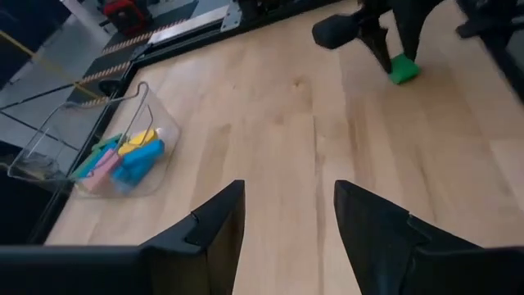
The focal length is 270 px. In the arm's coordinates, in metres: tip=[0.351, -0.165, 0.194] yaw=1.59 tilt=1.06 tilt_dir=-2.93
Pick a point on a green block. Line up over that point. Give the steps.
Green block: at (406, 70)
Spot straight below the gripper: (341, 292)
Error right in the picture ≈ 0.137 m
Error up in the picture ≈ 0.256 m
Picture right, in the arm's axes = (cos(yaw), sin(yaw)) = (cos(1.59), sin(1.59)) = (-0.019, 1.000)
Picture up, in the arm's axes = (-sin(yaw), cos(yaw)) = (-1.000, -0.019)
Move = error right × picture right + error up × picture up = 0.137 × (-0.019, 1.000) + 0.256 × (-1.000, -0.019) = (-0.259, 0.132) m
Target = tip + move = (0.351, -0.165) + (-0.259, 0.132) = (0.092, -0.033) m
Distance to move = √((-0.259)² + 0.132²) = 0.291 m
Already lined up (within 0.02 m)? 0.291 ≥ 0.02, so no
